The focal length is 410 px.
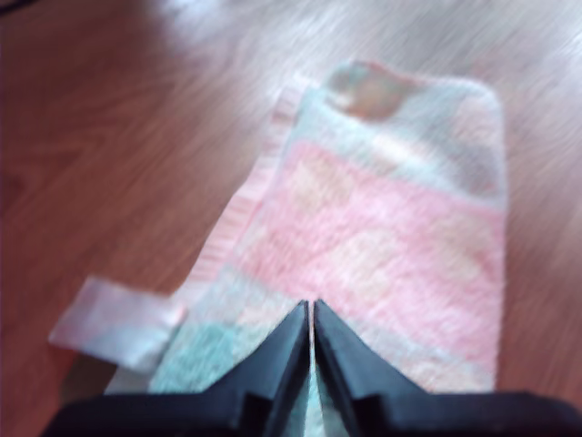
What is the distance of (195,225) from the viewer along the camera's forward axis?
20.1 centimetres

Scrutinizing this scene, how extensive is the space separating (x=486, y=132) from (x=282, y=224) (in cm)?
13.4

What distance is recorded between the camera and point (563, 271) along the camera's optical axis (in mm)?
206

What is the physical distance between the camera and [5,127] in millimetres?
226

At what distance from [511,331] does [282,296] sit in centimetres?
10.5

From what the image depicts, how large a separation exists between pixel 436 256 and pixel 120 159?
0.168 m

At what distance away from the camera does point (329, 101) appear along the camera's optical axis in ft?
0.814

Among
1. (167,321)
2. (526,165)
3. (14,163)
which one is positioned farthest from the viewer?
(526,165)

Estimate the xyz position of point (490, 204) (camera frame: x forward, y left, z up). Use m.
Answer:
(0.214, -0.100, 0.010)

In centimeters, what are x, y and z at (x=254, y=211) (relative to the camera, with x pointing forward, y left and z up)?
(20.3, 2.1, 0.6)

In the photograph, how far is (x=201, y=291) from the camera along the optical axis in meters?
0.177

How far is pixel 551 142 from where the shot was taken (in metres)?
0.260

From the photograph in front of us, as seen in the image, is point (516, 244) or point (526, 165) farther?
point (526, 165)

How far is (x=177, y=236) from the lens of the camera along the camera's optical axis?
197 millimetres

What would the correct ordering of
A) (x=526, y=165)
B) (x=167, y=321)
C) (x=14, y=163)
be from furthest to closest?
(x=526, y=165), (x=14, y=163), (x=167, y=321)

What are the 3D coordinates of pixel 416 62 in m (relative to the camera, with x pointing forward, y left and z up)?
(0.295, -0.085, 0.115)

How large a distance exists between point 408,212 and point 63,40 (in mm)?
251

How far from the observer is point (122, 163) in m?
0.218

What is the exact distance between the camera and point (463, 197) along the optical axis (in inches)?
8.34

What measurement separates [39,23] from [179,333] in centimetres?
25.6

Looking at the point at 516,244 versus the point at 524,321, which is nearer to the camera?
the point at 524,321

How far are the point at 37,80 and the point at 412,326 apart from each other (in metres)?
0.254

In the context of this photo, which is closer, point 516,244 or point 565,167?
point 516,244
